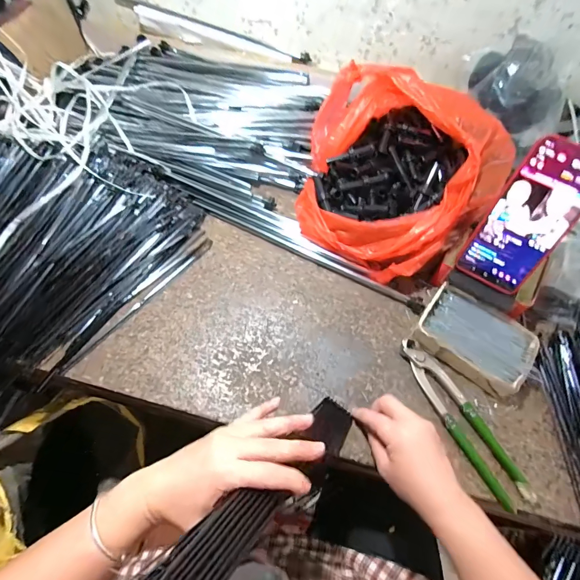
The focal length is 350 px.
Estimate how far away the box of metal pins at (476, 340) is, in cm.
42.9
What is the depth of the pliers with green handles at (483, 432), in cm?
39.6
